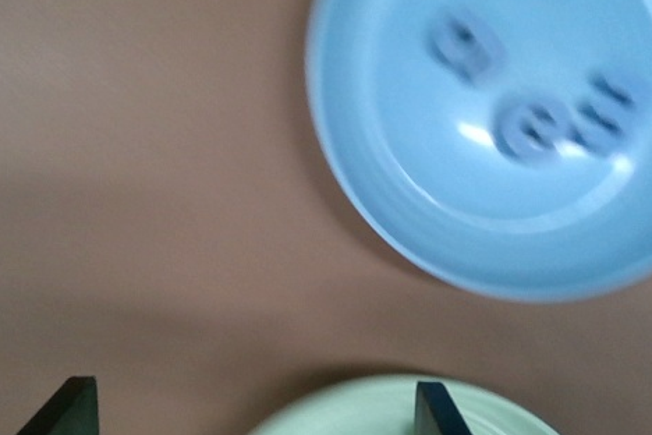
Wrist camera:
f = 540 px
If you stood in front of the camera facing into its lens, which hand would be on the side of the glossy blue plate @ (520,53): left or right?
left
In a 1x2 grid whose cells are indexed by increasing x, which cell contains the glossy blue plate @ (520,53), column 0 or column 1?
column 1
